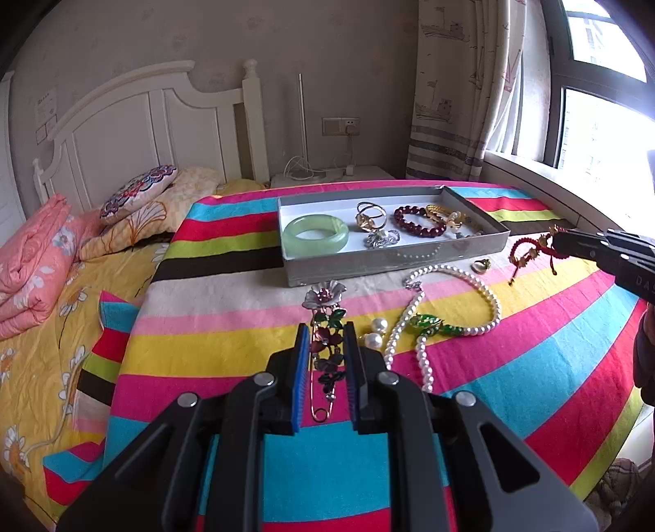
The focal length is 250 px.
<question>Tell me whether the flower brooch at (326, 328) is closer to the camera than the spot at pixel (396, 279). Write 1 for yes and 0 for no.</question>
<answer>1</answer>
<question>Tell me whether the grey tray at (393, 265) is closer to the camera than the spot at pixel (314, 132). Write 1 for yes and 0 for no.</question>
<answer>1</answer>
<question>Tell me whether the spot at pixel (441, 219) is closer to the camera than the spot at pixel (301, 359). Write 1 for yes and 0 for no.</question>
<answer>0</answer>
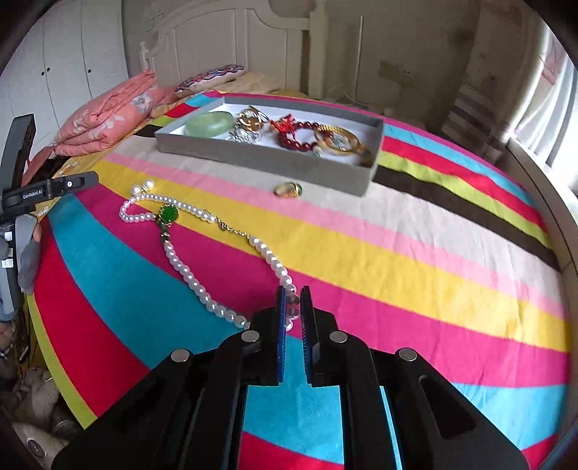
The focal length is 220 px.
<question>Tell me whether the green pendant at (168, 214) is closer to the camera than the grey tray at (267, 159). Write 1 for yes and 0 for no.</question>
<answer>1</answer>
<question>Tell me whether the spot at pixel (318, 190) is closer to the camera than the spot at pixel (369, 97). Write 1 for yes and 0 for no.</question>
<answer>1</answer>
